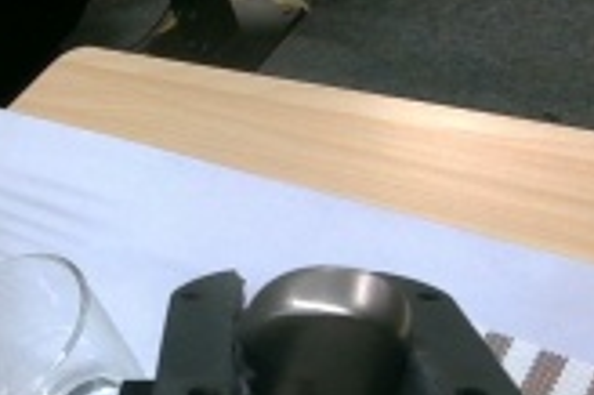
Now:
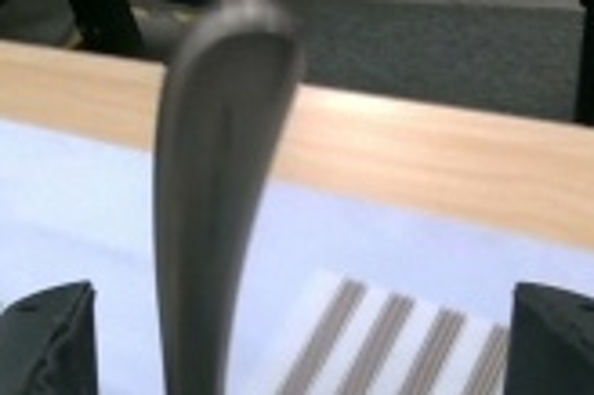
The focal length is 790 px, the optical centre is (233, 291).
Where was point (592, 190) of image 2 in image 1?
out of view
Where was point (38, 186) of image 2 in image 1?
[156, 211]
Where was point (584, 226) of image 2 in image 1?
out of view
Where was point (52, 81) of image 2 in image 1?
[165, 94]
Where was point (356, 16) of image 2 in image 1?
out of view
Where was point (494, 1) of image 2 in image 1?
out of view
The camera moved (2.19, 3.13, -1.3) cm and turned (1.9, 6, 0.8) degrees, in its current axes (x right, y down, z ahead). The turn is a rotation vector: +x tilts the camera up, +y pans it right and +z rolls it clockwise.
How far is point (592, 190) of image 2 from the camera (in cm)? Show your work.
Same point in image 1: out of view, so can't triangulate
Depth by eye ≈ 37.2 cm
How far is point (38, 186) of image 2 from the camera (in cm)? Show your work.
Same point in image 1: (156, 211)
Lens distortion: small
With the camera's turn undone = (156, 211) rotated by (-1.9, -6, -0.8) degrees = (71, 238)
Disparity in y = 238 − 186 = 52 px
Pixels from centre = 238 − 291 = -53 px
Depth = (focal length × move down − pixels from centre × move ahead) ÷ disparity = (790 × 3.13 − (-53) × (-1.3)) ÷ 52 = (2472.7 − 68.9) ÷ 52 = 2403.8 ÷ 52 = 46.2 cm
